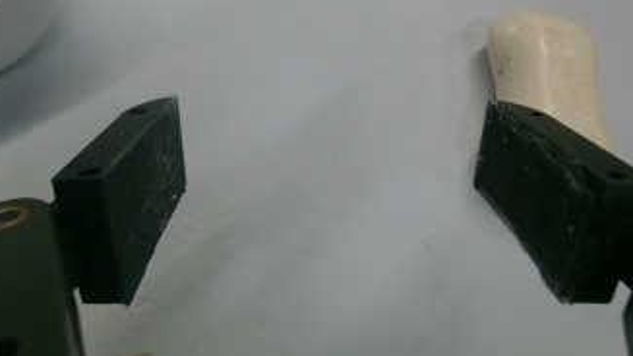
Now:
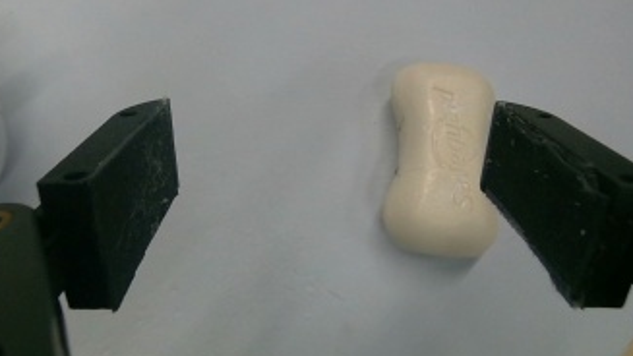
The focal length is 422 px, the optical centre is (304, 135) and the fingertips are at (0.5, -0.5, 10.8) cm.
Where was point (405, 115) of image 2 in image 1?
[510, 55]
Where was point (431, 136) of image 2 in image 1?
[547, 72]
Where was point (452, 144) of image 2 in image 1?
[568, 83]
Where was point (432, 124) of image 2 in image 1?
[547, 61]
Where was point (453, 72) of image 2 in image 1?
[562, 18]
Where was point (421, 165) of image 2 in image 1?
[537, 98]
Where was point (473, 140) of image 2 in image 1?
[589, 82]
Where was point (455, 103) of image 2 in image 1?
[568, 46]
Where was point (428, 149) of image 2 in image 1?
[545, 84]
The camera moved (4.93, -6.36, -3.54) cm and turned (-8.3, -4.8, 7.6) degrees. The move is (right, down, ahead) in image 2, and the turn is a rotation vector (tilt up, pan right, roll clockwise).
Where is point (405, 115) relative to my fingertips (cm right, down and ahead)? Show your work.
Match in image 1: (510, 55)
Lens distortion: small
Corrected for the turn = (510, 55) rotated by (8.3, 4.8, -7.6) degrees = (548, -48)
Parallax in y = -48 - 115 = -163 px
Pixels from centre = -48 - 135 = -183 px
Depth = (focal length * move down - pixels from centre * move ahead) / parallax = (422 * (-6.36) - (-183) * (-3.54)) / (-163) = (-2683.92 - 647.82) / (-163) = -3331.74 / (-163) = 20.4 cm
Right of the camera = (x - centre x) * depth / focal length = (405 - 304) * 20.4 / 422 = 4.9 cm
Down from the camera = (y - centre y) * depth / focal length = (115 - 135) * 20.4 / 422 = -1.0 cm
Offset = (right, down, depth) - fingertips = (4.9, -1.0, 20.4) - (0.5, -0.5, 10.8) = (4.4, -0.5, 9.6) cm
If I closed now, would that point be between the fingertips? no
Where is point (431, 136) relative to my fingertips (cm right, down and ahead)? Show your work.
Match in image 1: (547, 72)
Lens distortion: small
Corrected for the turn = (547, 72) rotated by (8.3, 4.8, -7.6) degrees = (592, -35)
Parallax in y = -35 - 136 = -171 px
Pixels from centre = -35 - 135 = -170 px
Depth = (focal length * move down - pixels from centre * move ahead) / parallax = (422 * (-6.36) - (-170) * (-3.54)) / (-171) = (-2683.92 - 601.8) / (-171) = -3285.72 / (-171) = 19.2 cm
Right of the camera = (x - centre x) * depth / focal length = (431 - 304) * 19.2 / 422 = 5.8 cm
Down from the camera = (y - centre y) * depth / focal length = (136 - 135) * 19.2 / 422 = 0.0 cm
Offset = (right, down, depth) - fingertips = (5.8, 0.0, 19.2) - (0.5, -0.5, 10.8) = (5.3, 0.5, 8.4) cm
If I closed now, would that point be between the fingertips? no
